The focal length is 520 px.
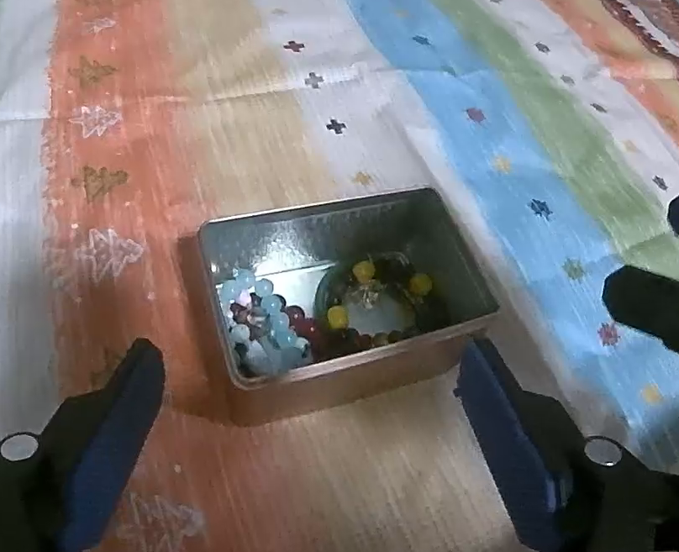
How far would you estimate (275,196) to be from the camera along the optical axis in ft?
1.164

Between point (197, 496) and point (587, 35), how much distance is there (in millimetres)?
722

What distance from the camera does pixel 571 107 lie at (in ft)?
1.630

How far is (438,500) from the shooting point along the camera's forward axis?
25.6cm

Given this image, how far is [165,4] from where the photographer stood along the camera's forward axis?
451mm

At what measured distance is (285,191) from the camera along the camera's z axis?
0.359m

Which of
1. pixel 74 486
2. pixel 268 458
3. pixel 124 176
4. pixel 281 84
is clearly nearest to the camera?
pixel 74 486

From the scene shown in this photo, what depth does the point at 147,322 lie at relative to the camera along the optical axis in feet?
0.912

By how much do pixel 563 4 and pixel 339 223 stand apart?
63.0 cm

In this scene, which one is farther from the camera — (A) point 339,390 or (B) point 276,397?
(A) point 339,390

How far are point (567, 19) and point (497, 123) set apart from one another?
13.43 inches

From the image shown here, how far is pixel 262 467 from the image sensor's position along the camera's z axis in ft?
0.830

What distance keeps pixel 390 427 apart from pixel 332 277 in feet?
0.327

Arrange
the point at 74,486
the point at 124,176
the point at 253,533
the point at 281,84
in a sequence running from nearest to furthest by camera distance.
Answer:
the point at 74,486, the point at 253,533, the point at 124,176, the point at 281,84

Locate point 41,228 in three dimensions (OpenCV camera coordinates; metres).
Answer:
(-0.191, -0.026, 0.292)

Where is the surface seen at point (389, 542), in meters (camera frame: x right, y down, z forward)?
(0.027, 0.137, 0.239)

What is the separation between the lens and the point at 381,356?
0.239 metres

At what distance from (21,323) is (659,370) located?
0.431 metres

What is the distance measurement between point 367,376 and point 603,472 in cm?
18.3

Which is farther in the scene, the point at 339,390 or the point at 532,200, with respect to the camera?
the point at 532,200

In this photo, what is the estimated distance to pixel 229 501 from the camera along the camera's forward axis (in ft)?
0.783

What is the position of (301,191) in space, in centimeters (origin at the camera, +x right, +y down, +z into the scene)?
(-2.7, -6.0, 36.2)
